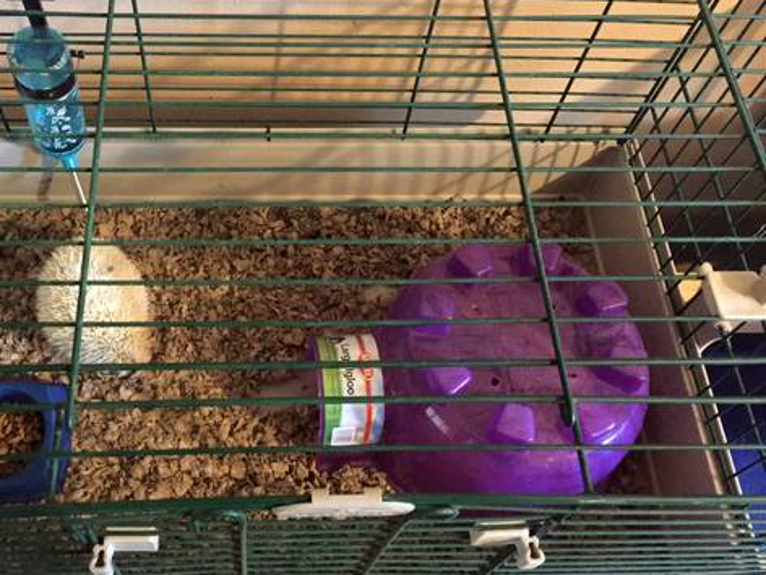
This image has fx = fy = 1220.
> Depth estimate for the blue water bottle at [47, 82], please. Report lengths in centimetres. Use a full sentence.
Along the camera's viewing axis, the blue water bottle at [47, 82] is 115.2 cm out.
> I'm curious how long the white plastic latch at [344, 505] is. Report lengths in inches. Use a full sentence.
End to end, the white plastic latch at [344, 505] spans about 4.0 in.
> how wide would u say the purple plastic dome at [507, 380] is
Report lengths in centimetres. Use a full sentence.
The width of the purple plastic dome at [507, 380] is 24.0 cm.
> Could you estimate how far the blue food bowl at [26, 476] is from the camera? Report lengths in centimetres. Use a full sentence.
The camera sees the blue food bowl at [26, 476] at a depth of 110.8 cm.
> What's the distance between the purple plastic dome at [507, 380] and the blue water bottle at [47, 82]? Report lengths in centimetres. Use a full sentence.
In the real scene, the purple plastic dome at [507, 380] and the blue water bottle at [47, 82] are separated by 51.1 cm, point to point.
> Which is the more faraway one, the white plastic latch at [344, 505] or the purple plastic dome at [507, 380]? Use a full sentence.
Of the white plastic latch at [344, 505] and the purple plastic dome at [507, 380], the one sitting further away is the purple plastic dome.
